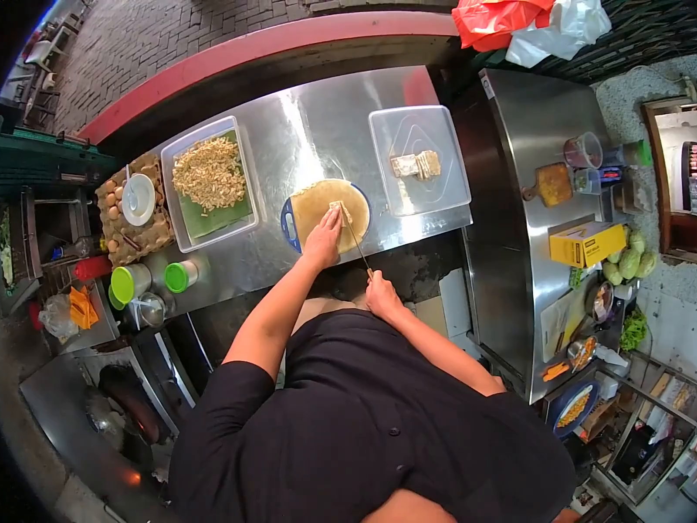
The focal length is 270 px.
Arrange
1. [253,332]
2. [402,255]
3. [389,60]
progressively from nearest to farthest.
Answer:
1. [253,332]
2. [389,60]
3. [402,255]

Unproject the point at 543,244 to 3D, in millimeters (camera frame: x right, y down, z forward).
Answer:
(731, -65, 813)

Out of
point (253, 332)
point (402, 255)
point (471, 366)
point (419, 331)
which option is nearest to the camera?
point (253, 332)

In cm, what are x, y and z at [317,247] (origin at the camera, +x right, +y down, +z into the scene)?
(-7.7, -3.5, 65.8)

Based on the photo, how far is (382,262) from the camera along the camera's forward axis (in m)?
1.576

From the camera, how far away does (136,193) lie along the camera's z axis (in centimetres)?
60.6

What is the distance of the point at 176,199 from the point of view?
0.721 m

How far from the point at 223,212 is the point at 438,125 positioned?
2.419ft

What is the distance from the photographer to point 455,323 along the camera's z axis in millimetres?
1670

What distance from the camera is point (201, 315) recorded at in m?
1.394

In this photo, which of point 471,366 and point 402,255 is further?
point 402,255

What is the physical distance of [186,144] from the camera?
703 mm

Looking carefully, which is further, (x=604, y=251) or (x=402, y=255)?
(x=402, y=255)

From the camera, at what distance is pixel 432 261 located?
161.4 centimetres

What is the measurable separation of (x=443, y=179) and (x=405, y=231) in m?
0.210

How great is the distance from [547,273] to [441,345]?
2.201 ft

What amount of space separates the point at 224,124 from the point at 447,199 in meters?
0.763

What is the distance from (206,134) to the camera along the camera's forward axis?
70.8cm

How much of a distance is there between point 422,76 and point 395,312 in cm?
80.3

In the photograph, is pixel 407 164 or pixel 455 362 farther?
pixel 407 164

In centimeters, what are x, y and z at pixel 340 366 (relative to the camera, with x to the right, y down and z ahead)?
(-1.5, 16.2, 39.3)

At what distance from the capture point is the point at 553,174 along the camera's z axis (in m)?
0.756

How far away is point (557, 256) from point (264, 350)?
3.302 feet
